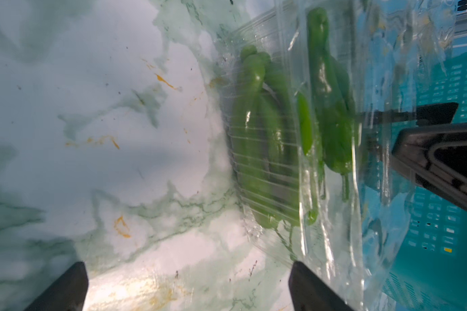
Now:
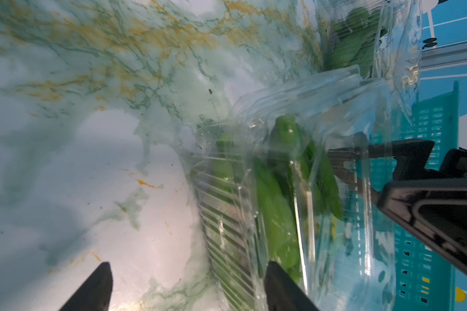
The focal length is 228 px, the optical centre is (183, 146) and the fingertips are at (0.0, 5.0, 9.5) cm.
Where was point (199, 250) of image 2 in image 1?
[218, 167]
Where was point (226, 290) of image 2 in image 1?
[251, 202]
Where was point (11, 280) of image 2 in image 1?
[29, 141]
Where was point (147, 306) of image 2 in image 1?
[165, 209]
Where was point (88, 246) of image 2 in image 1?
[106, 129]
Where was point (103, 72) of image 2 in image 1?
out of view
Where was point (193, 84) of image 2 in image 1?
out of view
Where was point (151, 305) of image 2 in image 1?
[168, 209]
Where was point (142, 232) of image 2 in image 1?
[161, 131]
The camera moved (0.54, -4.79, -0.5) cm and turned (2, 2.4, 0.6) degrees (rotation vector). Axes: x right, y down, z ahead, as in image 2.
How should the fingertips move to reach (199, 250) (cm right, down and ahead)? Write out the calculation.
Match in image 1: (218, 167)
Lens distortion: small
Corrected for the turn = (218, 167) rotated by (-2, -2.4, -0.6) degrees = (209, 175)
Disparity in y = 175 − 250 = -75 px
Pixels from centre = 175 − 146 = 29 px
Depth = (focal length × move down − pixels from centre × move ahead) / disparity = (228 × (-4.79) − 29 × (-0.5)) / (-75) = (-1092.12 − (-14.5)) / (-75) = -1077.62 / (-75) = 14.4 cm
Right of the camera ≈ 1.0 cm
Down from the camera ≈ 6.2 cm
From the fingertips = (right, down, depth) − fingertips = (1.0, 6.2, 14.4) − (0.0, 5.0, 9.5) = (1.0, 1.2, 4.9) cm
Between the fingers? no
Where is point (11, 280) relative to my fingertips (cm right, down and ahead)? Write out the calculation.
Match in image 1: (29, 141)
Lens distortion: small
Corrected for the turn = (29, 141) rotated by (-2, -2.4, -0.6) degrees = (15, 151)
Disparity in y = 151 − 280 = -129 px
Pixels from centre = 151 − 146 = 5 px
Depth = (focal length × move down − pixels from centre × move ahead) / disparity = (228 × (-4.79) − 5 × (-0.5)) / (-129) = (-1092.12 − (-2.5)) / (-129) = -1089.62 / (-129) = 8.4 cm
Right of the camera ≈ -6.4 cm
Down from the camera ≈ 4.7 cm
From the fingertips = (right, down, depth) − fingertips = (-6.4, 4.7, 8.4) − (0.0, 5.0, 9.5) = (-6.4, -0.3, -1.1) cm
Between the fingers? no
